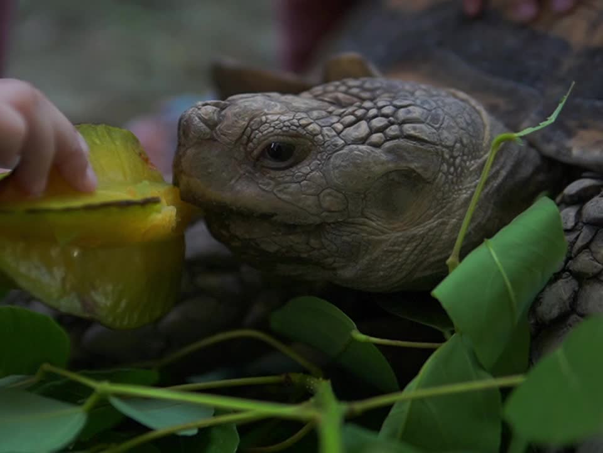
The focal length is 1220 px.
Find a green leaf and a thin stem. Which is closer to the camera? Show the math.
Green leaf: at (503, 280), depth ~ 41.9 cm
Thin stem: at (191, 397), depth ~ 36.8 cm
Depths: 36.8 < 41.9
Closer to the camera: thin stem
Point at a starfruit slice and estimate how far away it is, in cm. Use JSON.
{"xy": [83, 236], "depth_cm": 42.4}
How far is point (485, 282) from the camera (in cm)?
41.5
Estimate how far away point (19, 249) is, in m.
0.43
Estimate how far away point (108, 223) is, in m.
0.42
